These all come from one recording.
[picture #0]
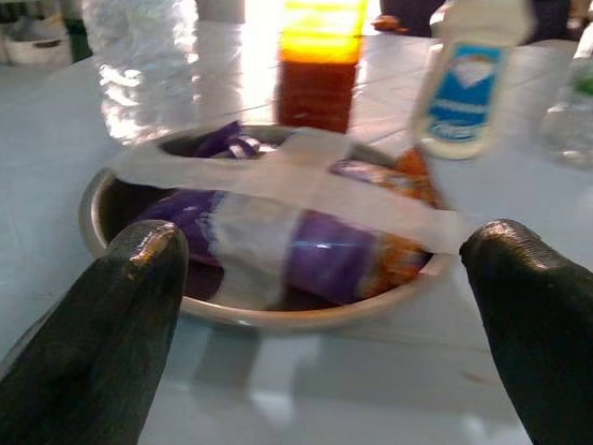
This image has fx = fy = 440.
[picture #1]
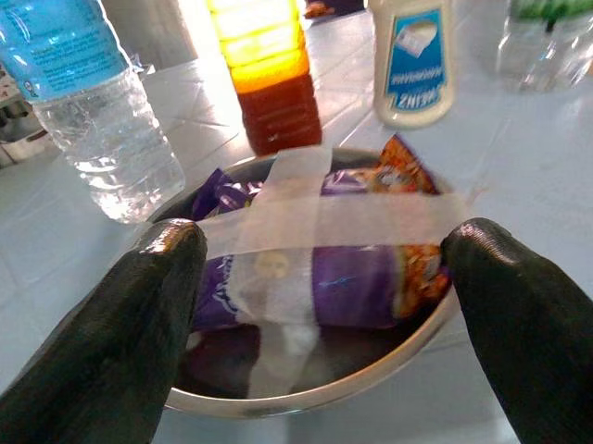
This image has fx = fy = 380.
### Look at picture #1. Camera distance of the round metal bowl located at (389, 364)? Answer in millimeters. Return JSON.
{"value_mm": 99}

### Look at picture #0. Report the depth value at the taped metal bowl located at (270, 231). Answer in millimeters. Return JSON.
{"value_mm": 155}

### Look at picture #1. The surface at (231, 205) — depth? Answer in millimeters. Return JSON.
{"value_mm": 176}

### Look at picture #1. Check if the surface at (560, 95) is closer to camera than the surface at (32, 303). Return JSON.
{"value": false}

